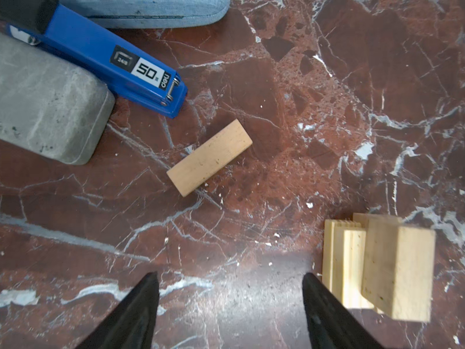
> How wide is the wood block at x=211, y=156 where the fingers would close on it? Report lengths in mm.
25 millimeters
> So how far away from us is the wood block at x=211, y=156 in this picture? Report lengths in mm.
170 millimeters
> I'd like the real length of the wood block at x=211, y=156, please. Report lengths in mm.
75 millimeters
